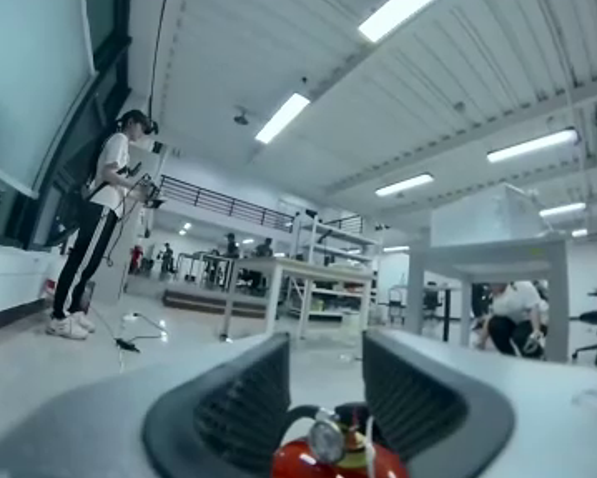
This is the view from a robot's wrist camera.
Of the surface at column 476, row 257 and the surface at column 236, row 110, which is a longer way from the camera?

surface at column 236, row 110

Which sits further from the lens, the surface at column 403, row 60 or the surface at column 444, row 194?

surface at column 444, row 194

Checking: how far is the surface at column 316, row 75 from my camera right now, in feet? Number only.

8.0

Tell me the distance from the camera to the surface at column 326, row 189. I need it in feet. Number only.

16.5

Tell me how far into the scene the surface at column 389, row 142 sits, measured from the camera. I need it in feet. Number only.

11.2

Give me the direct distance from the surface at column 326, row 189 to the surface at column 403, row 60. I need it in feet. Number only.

10.3

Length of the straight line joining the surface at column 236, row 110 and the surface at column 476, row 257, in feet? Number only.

11.4

